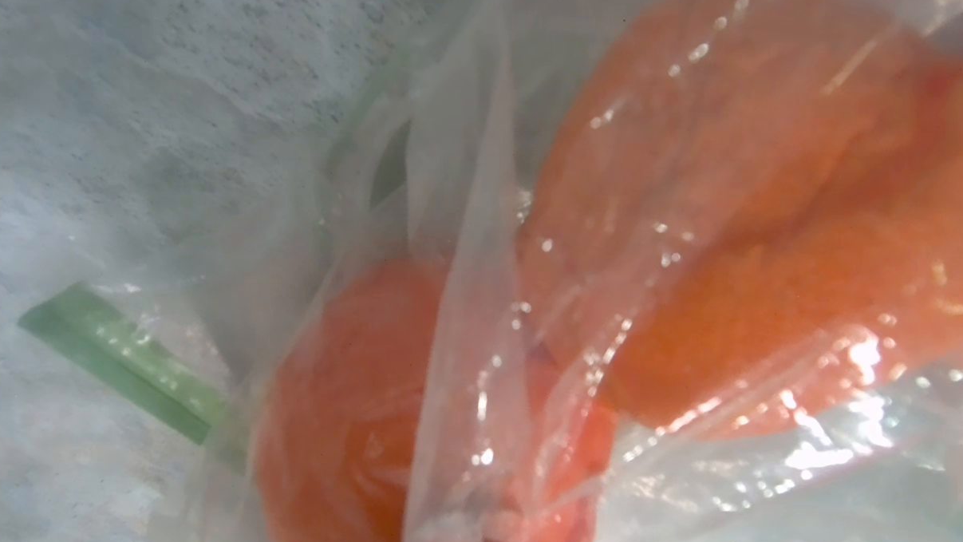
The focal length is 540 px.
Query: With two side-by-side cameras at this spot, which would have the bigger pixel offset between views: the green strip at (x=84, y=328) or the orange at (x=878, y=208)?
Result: the orange
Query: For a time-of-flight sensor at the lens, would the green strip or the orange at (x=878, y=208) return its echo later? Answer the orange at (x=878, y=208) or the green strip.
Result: the green strip
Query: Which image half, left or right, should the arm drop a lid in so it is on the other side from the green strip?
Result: right
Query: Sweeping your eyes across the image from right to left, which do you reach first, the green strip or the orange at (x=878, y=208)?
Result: the orange
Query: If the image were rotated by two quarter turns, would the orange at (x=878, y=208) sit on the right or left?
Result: left
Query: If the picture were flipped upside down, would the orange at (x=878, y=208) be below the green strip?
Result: yes
